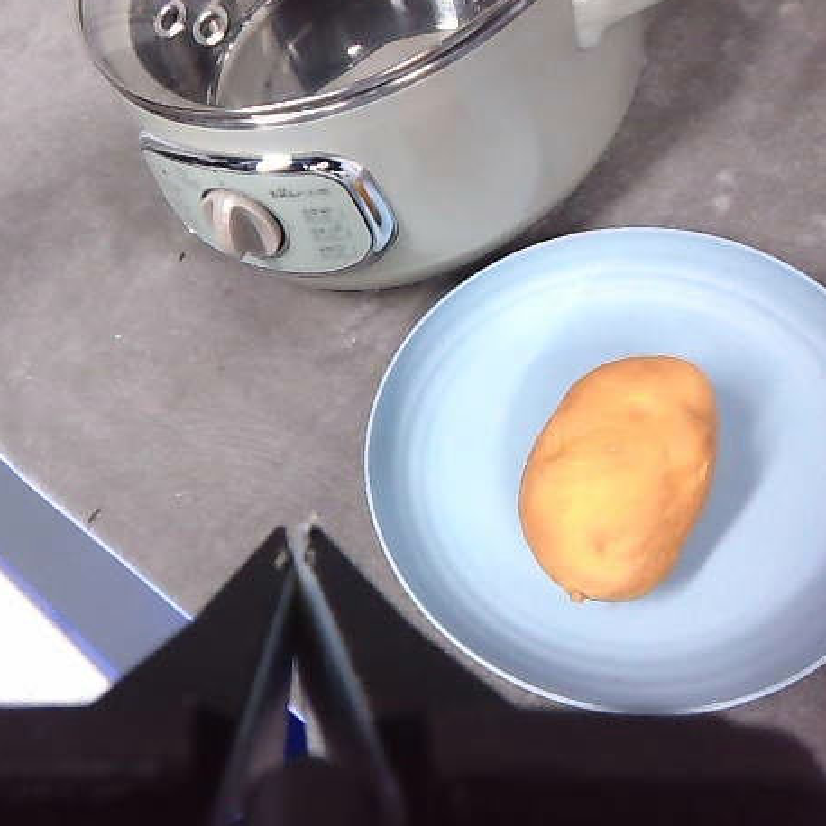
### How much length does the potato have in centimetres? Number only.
9.2

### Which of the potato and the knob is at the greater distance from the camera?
knob

